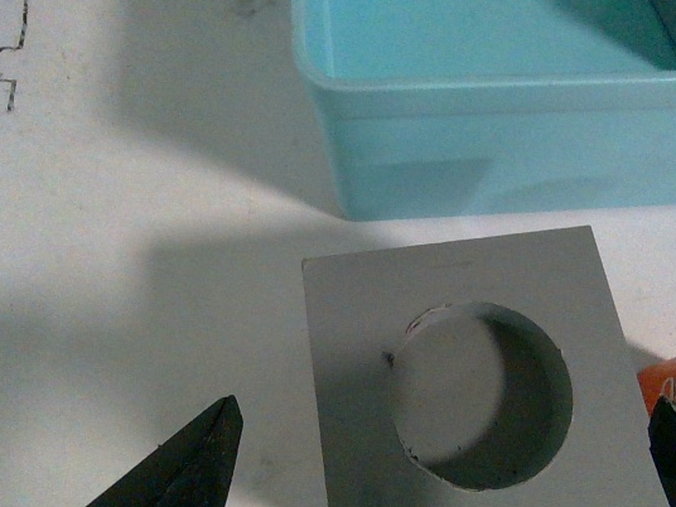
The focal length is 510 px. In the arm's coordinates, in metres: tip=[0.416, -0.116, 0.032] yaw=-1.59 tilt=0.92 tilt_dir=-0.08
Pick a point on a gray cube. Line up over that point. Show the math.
Gray cube: at (363, 315)
Where the gripper would land: (405, 429)
Error right in the picture ~ -0.014 m
Error up in the picture ~ 0.029 m
Picture right, in the arm's axes = (cos(yaw), sin(yaw)) = (cos(-1.59), sin(-1.59)) = (-0.019, -1.000)
Picture up, in the arm's axes = (-sin(yaw), cos(yaw)) = (1.000, -0.019)
Move = error right * picture right + error up * picture up = -0.014 * (-0.019, -1.000) + 0.029 * (1.000, -0.019) = (0.029, 0.013) m
New position = tip + move = (0.416, -0.116) + (0.029, 0.013) = (0.445, -0.103) m
Distance to move = sqrt(0.029**2 + 0.013**2) = 0.032 m
Lined up already (within 0.02 m)? 0.032 >= 0.02, so no
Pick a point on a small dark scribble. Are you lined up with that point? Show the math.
Small dark scribble: at (15, 47)
Where the gripper would land: (405, 429)
Error right in the picture ~ -0.194 m
Error up in the picture ~ 0.194 m
Picture right, in the arm's axes = (cos(yaw), sin(yaw)) = (cos(-1.59), sin(-1.59)) = (-0.019, -1.000)
Picture up, in the arm's axes = (-sin(yaw), cos(yaw)) = (1.000, -0.019)
Move = error right * picture right + error up * picture up = -0.194 * (-0.019, -1.000) + 0.194 * (1.000, -0.019) = (0.198, 0.190) m
New position = tip + move = (0.416, -0.116) + (0.198, 0.190) = (0.614, 0.074) m
Distance to move = sqrt(0.198**2 + 0.190**2) = 0.274 m
Lined up (within 0.02 m)? 0.274 >= 0.02, so no
